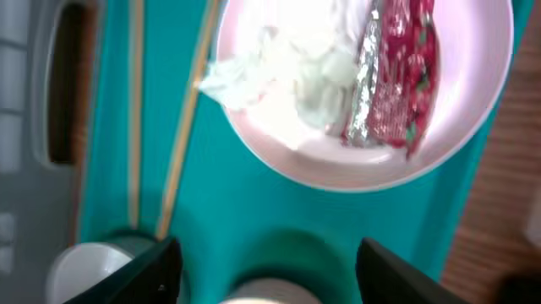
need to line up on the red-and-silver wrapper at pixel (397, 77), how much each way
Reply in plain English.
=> The lateral and vertical move bringing the gripper in line with the red-and-silver wrapper at pixel (397, 77) is 76 mm to the right and 44 mm up.
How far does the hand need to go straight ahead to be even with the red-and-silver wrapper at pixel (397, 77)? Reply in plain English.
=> In the pointing direction, the distance still to close between the jaws and the red-and-silver wrapper at pixel (397, 77) is 94 mm.
